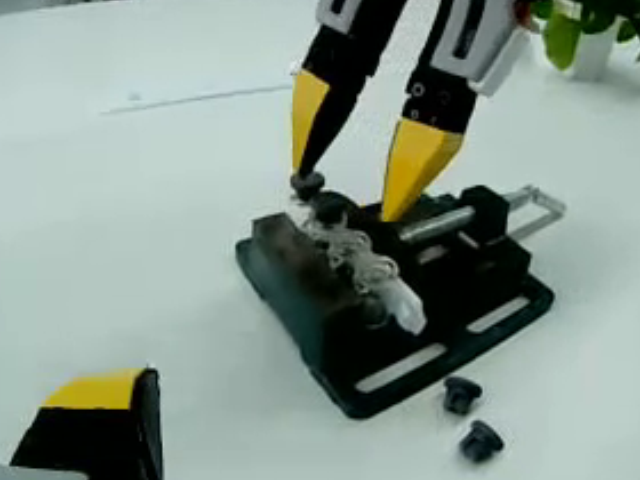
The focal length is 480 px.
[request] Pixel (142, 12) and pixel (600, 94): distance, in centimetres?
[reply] 85.2
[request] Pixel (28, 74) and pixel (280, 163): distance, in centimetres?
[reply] 42.3
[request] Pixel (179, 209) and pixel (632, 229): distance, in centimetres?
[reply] 36.1
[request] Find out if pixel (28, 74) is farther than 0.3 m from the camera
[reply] yes
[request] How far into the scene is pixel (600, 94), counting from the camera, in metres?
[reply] 0.641
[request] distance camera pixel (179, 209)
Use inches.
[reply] 13.4
